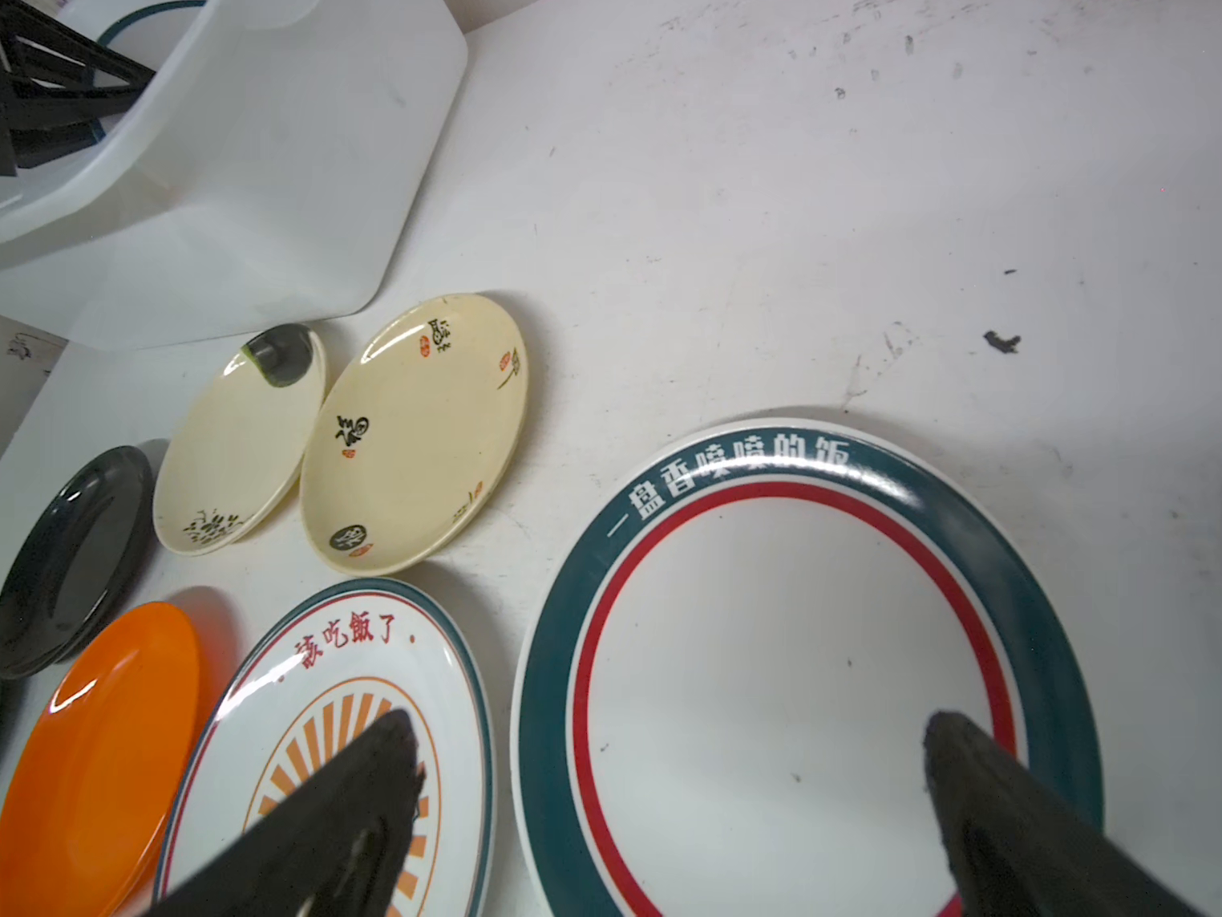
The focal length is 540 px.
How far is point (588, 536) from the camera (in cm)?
21.7
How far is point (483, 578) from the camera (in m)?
0.25
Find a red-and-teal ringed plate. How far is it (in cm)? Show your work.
Pixel: (792, 598)
Endpoints: (518, 667), (1077, 666)
Size in the image = sqrt((1077 - 518)^2 + (667 - 666)^2) = 559 px
True size: about 17.7 cm
Distance from the camera = focal length * true size / size in the image = 540 * 17.7 / 559 = 17.1 cm
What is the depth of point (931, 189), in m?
0.24
